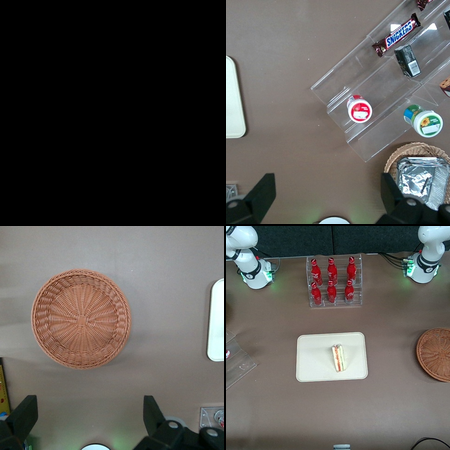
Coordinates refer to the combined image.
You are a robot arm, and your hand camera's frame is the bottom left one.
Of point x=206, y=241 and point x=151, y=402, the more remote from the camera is point x=206, y=241.
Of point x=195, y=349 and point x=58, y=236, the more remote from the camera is point x=195, y=349.
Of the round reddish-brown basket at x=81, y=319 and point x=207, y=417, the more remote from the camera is point x=207, y=417.
